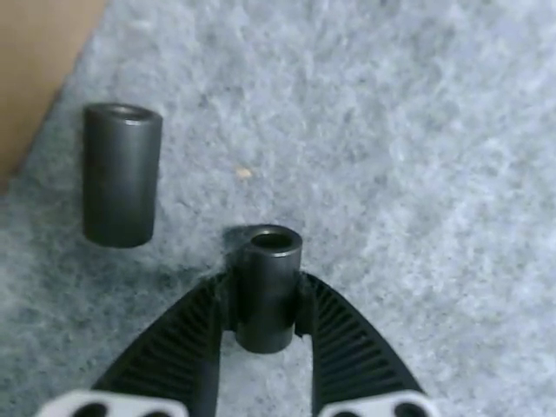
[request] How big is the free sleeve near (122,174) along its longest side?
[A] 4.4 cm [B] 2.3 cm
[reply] A
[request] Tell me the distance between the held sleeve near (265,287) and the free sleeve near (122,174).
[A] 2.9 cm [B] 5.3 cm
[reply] B
